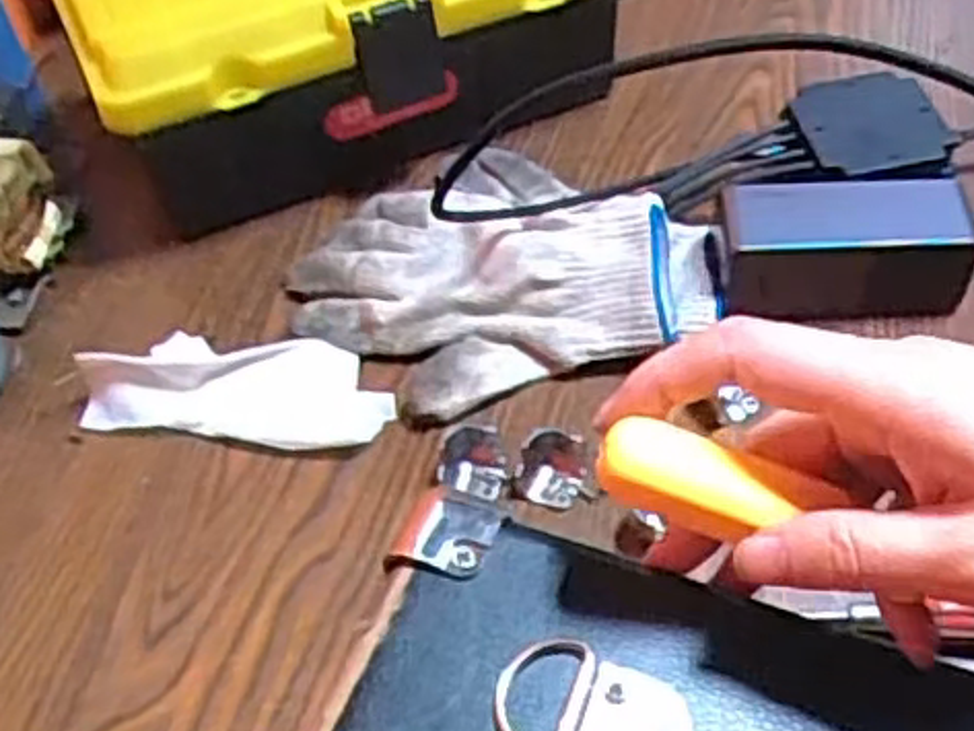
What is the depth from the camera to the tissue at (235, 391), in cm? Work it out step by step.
Opposite edges: (83, 380), (394, 399)
True size across the line of sight ~ 15.2 cm
Size in pixels = sqrt((394 - 83)**2 + (399 - 380)**2) = 312 px
Focal length ~ 1220 px
Distance from the camera = focal length * true size / size in pixels = 1220 * 15.2 / 312 = 59.4 cm
